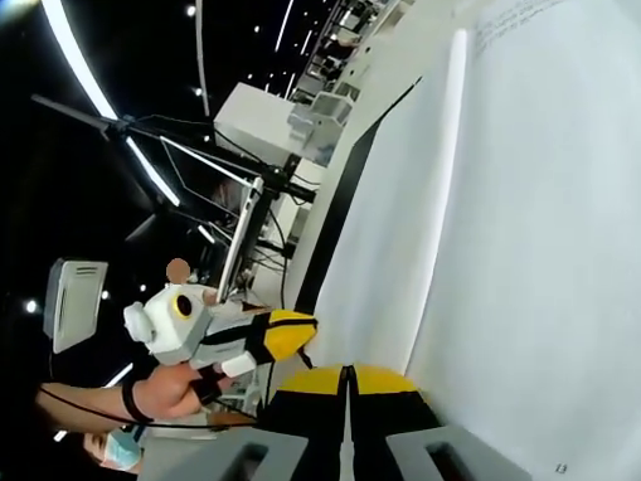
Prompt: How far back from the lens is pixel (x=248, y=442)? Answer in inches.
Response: About 2.0 inches

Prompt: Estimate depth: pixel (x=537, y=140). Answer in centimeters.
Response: About 6.9 centimeters

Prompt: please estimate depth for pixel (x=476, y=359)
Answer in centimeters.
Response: About 6.7 centimeters

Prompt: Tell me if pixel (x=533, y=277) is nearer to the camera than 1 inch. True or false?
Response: False

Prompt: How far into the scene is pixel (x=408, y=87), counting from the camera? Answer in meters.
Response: About 0.283 meters

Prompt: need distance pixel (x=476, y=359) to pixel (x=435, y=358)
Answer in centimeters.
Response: About 2.1 centimeters

